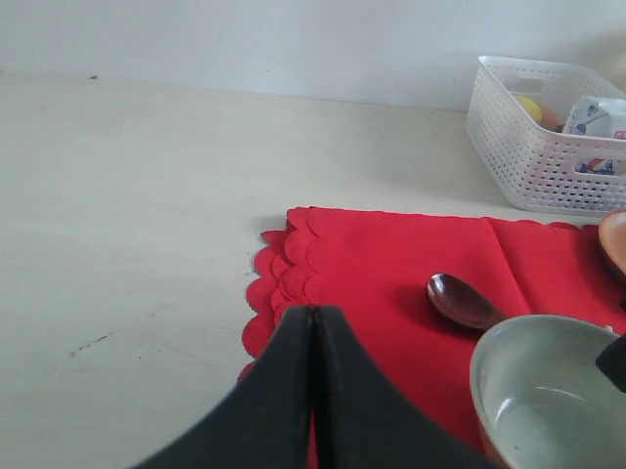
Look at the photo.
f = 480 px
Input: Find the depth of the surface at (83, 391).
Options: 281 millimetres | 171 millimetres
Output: 281 millimetres
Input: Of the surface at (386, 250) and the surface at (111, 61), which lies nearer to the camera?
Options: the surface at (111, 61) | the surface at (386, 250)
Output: the surface at (386, 250)
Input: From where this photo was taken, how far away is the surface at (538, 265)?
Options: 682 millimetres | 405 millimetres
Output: 405 millimetres
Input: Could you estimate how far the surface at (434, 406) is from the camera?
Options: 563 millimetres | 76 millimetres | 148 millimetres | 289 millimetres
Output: 289 millimetres
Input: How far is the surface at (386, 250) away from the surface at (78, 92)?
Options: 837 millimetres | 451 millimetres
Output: 451 millimetres
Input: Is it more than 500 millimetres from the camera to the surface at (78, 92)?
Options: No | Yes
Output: Yes
